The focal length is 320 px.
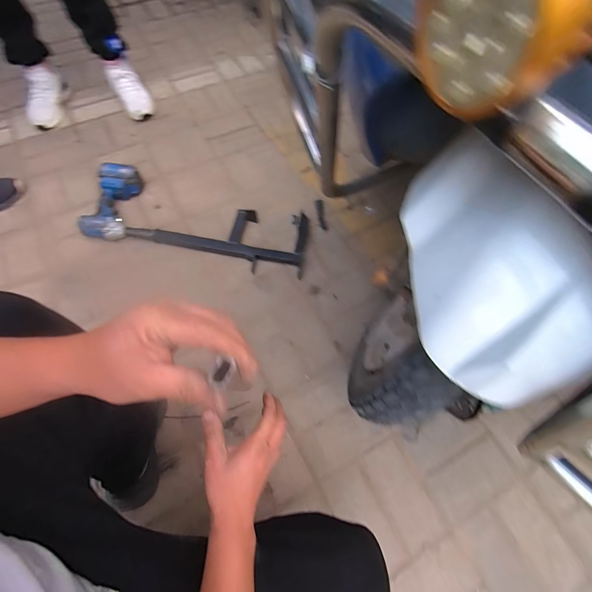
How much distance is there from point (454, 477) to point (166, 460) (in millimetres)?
618

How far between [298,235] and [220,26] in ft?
4.071

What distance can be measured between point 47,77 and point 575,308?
1.576 metres

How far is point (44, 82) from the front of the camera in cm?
108.7

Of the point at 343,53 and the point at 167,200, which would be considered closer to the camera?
the point at 343,53

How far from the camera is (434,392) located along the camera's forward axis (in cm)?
41.3

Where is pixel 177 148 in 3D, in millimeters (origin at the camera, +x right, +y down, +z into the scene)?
(-409, -511, 1093)

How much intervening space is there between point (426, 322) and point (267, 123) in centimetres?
110.4

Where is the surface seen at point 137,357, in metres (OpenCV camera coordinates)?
(-0.103, 0.040, 0.205)

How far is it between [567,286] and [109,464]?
0.655 m

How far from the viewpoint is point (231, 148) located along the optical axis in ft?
3.641

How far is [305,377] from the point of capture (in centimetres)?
76.6

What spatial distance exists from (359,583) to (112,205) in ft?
3.399

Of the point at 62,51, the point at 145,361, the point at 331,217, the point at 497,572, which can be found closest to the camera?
the point at 145,361

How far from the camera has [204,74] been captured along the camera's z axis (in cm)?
128.6

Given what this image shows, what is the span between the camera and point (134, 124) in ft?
3.715

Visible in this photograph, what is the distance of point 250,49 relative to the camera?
4.400 ft

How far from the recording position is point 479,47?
5.31 inches

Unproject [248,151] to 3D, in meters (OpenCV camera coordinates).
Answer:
(-0.164, -0.504, 1.100)

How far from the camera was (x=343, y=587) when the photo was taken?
39.4 centimetres

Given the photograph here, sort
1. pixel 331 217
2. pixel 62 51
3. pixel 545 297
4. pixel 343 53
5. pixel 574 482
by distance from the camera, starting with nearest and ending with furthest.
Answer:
pixel 545 297, pixel 343 53, pixel 574 482, pixel 331 217, pixel 62 51

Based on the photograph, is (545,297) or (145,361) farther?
(545,297)

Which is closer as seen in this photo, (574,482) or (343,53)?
(343,53)
